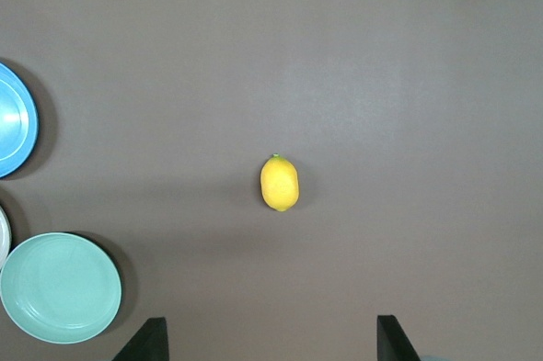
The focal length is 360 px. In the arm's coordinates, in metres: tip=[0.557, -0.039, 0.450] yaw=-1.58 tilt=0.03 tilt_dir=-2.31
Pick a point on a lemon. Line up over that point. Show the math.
Lemon: pixel (279, 178)
Where the gripper would land: (281, 195)
Error right in the picture ≈ -0.003 m
Error up in the picture ≈ 0.027 m
Picture right, in the arm's axes = (cos(yaw), sin(yaw)) = (cos(-1.58), sin(-1.58)) = (-0.009, -1.000)
Picture up, in the arm's axes = (-sin(yaw), cos(yaw)) = (1.000, -0.009)
Move = error right · picture right + error up · picture up = -0.003 · (-0.009, -1.000) + 0.027 · (1.000, -0.009) = (0.027, 0.003) m
New position = tip + move = (0.557, -0.039) + (0.027, 0.003) = (0.584, -0.036) m
Length of the move = √(0.027² + 0.003²) = 0.027 m
Lined up already (within 0.02 m)? 0.027 ≥ 0.02, so no
